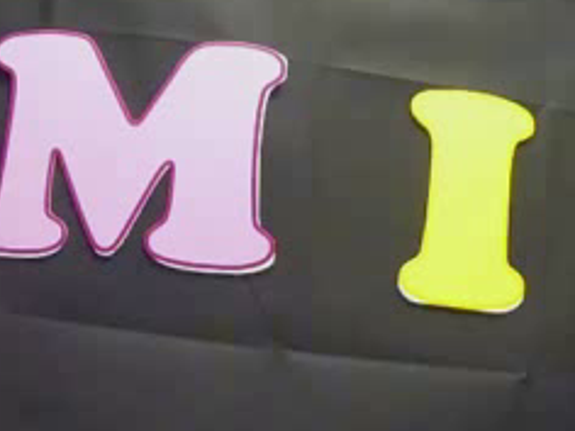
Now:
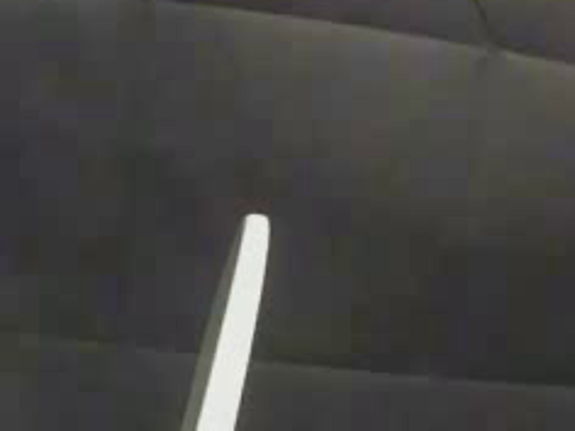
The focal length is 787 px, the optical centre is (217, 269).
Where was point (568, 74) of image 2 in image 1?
[350, 366]
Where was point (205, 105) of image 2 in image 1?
[31, 397]
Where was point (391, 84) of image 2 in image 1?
[186, 381]
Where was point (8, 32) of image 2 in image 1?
out of view
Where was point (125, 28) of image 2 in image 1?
out of view
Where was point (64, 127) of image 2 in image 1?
out of view
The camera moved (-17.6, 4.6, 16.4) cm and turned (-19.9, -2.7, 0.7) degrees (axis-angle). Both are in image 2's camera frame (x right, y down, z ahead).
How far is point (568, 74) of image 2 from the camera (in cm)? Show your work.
In image 1: (350, 366)
Lens distortion: too large to triangulate
Depth ≈ 78.2 cm
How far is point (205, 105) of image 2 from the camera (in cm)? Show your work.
In image 1: (31, 397)
Lens distortion: too large to triangulate
Depth ≈ 81.2 cm
